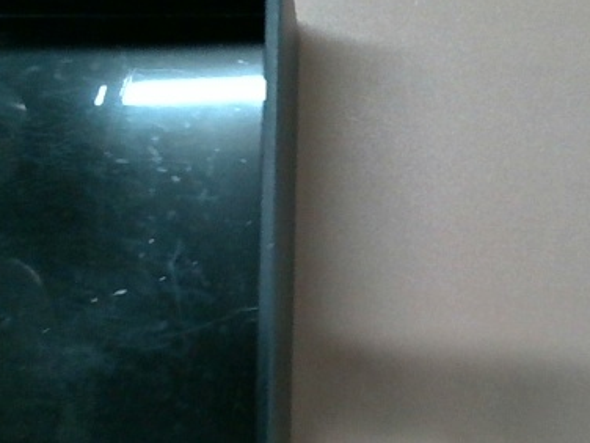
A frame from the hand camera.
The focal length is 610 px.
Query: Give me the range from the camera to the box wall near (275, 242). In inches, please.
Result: Its depth is about 6.0 in.
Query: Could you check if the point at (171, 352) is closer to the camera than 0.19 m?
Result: no
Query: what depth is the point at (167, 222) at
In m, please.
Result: Its depth is about 0.257 m.
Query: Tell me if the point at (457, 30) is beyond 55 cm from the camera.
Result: no
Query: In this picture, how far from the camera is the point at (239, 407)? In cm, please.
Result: Close to 25.0 cm.
